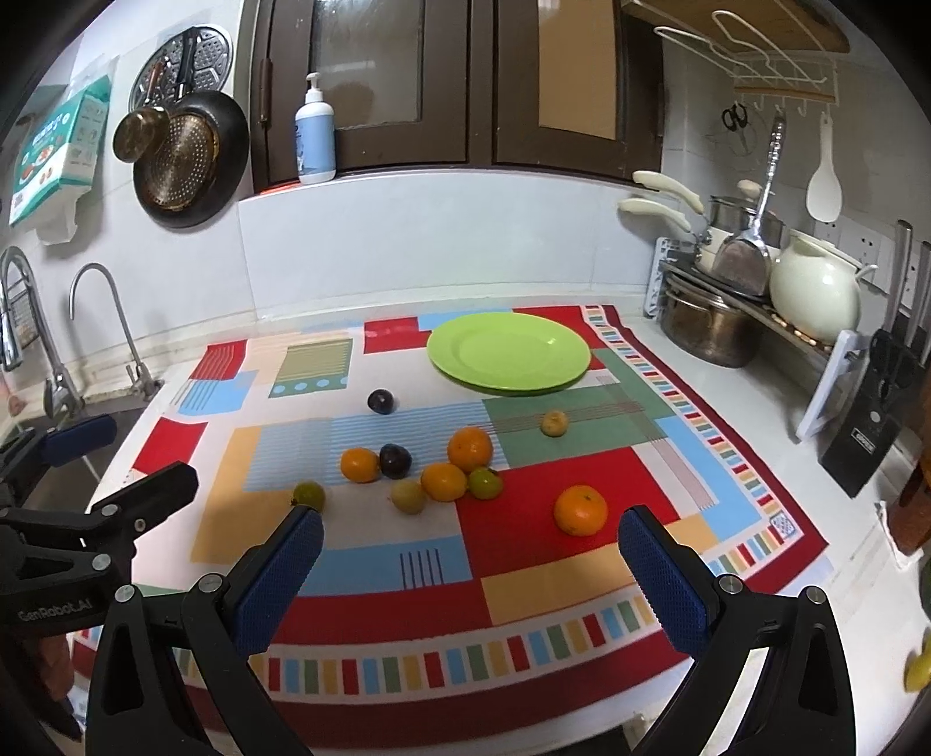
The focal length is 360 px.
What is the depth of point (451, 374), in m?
0.417
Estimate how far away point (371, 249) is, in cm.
49.9
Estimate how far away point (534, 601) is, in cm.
21.5
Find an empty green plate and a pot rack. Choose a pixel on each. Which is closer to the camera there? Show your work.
Empty green plate: pixel (508, 352), depth ≈ 48.9 cm
Pot rack: pixel (761, 312), depth ≈ 37.1 cm
Compare the depths: 37.1 < 48.9
Closer to the camera: pot rack
